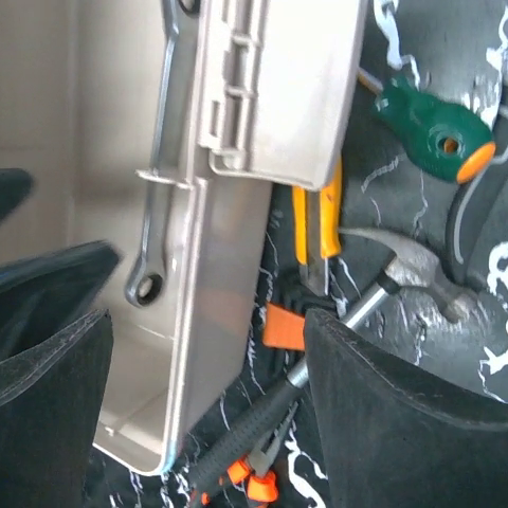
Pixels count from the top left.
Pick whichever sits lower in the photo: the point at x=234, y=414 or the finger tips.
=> the point at x=234, y=414
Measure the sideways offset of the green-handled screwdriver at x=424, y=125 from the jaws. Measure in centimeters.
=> 10.9 cm right
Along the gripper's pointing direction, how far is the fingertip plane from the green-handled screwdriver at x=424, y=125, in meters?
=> 0.102 m
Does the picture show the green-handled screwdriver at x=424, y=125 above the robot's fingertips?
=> yes
